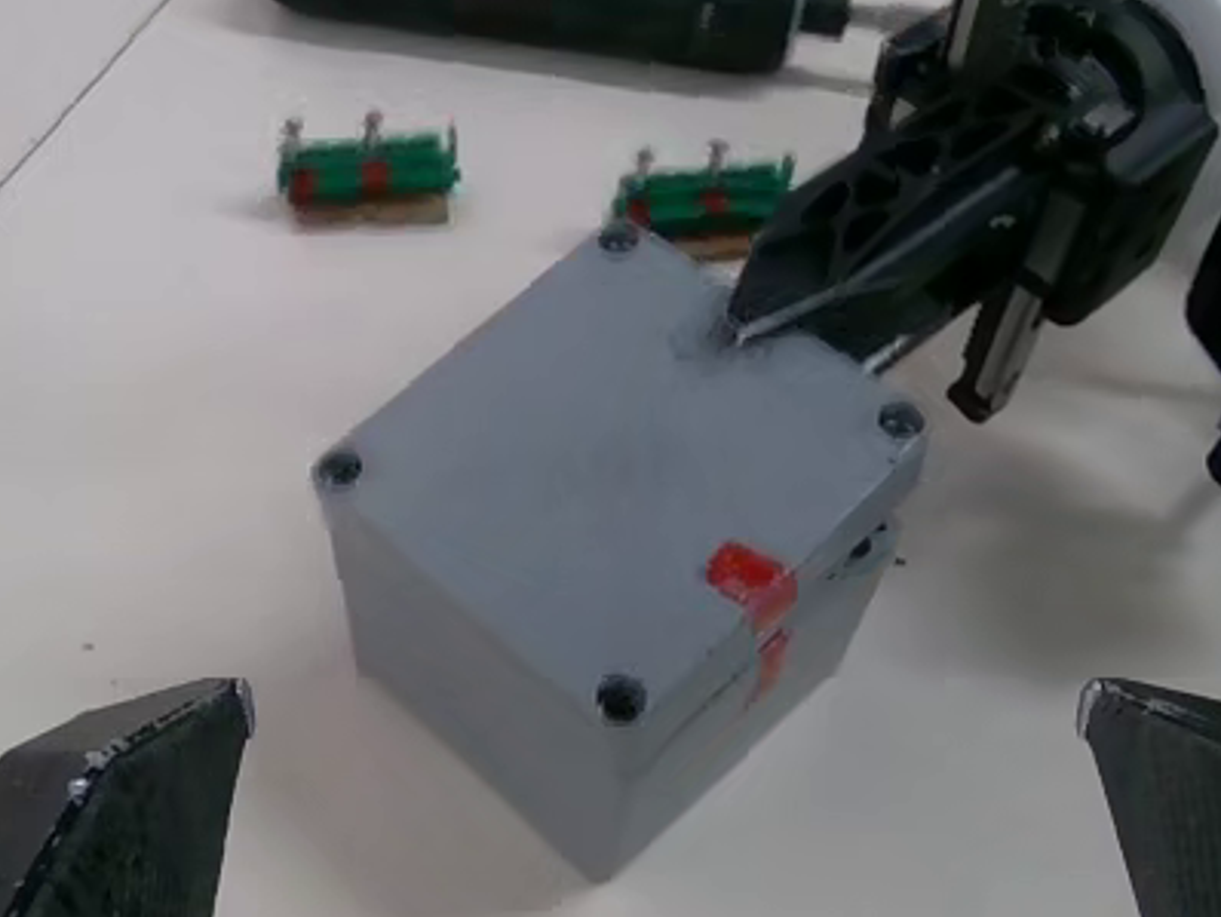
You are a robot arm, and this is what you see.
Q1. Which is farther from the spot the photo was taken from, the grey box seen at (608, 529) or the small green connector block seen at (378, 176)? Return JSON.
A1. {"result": "small green connector block"}

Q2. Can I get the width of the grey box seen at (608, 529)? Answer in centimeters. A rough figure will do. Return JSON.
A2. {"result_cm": 10}

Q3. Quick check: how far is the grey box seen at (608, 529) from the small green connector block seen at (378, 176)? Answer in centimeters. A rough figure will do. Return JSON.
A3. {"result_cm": 18}

